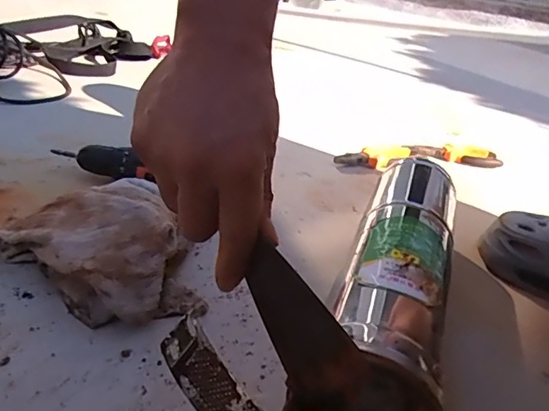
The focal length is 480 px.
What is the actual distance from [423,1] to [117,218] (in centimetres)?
224.5

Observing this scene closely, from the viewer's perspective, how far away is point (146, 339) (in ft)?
1.292

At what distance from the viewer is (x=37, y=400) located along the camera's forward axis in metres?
0.333

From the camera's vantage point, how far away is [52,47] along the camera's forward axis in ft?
3.399

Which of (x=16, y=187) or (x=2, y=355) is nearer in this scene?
(x=2, y=355)

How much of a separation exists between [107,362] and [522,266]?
41.8 cm

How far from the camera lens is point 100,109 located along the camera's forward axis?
82.8cm

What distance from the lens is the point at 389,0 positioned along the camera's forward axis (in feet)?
7.875

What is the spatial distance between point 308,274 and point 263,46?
0.930 ft

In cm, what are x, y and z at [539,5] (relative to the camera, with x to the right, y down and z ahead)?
(111.5, -84.9, 204.0)

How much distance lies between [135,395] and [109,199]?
0.195m

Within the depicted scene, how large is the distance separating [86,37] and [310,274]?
2.996 ft

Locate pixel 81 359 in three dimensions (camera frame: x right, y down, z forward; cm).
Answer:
(-14.8, 11.8, 36.8)

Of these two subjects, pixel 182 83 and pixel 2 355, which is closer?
pixel 182 83

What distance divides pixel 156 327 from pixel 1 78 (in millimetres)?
686

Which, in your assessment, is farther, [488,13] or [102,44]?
[488,13]

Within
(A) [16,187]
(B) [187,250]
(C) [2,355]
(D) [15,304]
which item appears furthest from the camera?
(A) [16,187]

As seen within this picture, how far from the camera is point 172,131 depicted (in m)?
0.257

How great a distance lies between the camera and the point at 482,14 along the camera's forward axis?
84.25 inches

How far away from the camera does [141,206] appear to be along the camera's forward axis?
45.5cm

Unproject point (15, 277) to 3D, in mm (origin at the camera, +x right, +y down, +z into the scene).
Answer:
(-238, 66, 435)

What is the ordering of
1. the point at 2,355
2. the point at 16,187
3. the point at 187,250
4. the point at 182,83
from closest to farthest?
the point at 182,83 → the point at 2,355 → the point at 187,250 → the point at 16,187

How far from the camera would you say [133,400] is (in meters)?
0.344
